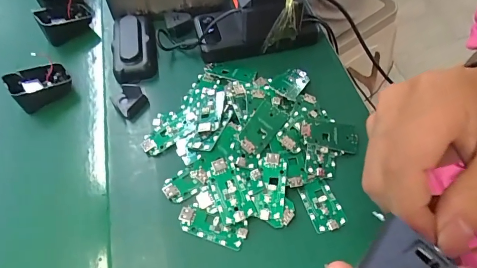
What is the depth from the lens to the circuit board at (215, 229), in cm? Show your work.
Opposite edges: (179, 215), (246, 237)
Real size parallel to the image plane ≈ 6.6 cm
Size in the image = √((246 - 179)² + (237 - 215)²) = 71 px
Focal length ≈ 360 px
Depth = focal length · real size / size in the image = 360 · 6.6 / 71 = 33.5 cm
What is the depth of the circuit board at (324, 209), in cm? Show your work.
Opposite edges: (311, 181), (333, 230)
Real size parallel to the image plane ≈ 5.2 cm
Size in the image = √((333 - 311)² + (230 - 181)²) = 54 px
Depth = focal length · real size / size in the image = 360 · 5.2 / 54 = 34.7 cm
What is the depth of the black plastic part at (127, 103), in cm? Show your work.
Opposite edges: (121, 84), (143, 109)
Real size parallel to the image plane ≈ 3.9 cm
Size in the image = √((143 - 121)² + (109 - 84)²) = 33 px
Depth = focal length · real size / size in the image = 360 · 3.9 / 33 = 42.5 cm
